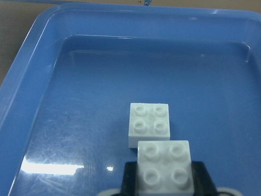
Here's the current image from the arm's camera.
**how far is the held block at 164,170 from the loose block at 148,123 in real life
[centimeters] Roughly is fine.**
6 centimeters

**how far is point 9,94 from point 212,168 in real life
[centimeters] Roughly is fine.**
17 centimeters

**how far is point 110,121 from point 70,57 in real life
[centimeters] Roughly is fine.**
10 centimeters

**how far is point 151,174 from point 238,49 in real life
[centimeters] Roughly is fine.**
21 centimeters

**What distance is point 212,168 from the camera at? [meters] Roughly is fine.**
0.20 meters

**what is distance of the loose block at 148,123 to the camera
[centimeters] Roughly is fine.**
20 centimeters

